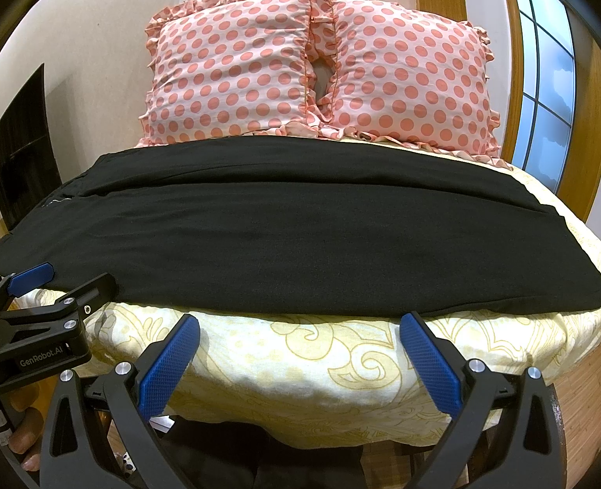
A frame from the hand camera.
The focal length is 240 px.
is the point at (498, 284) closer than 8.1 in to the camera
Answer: yes
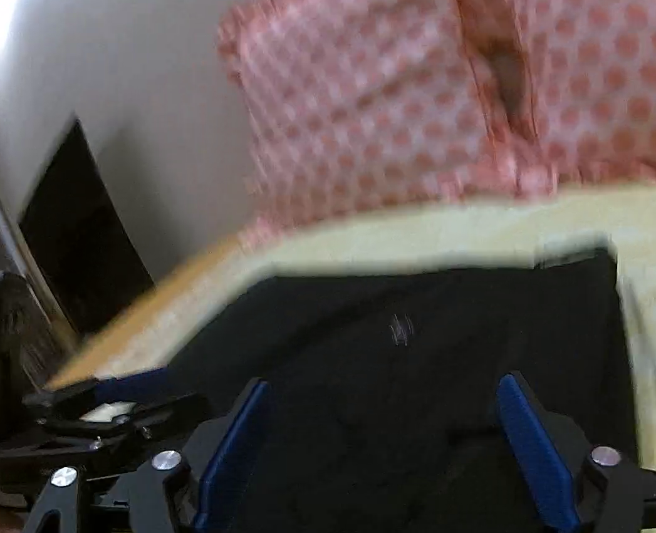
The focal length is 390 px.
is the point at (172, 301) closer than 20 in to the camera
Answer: no
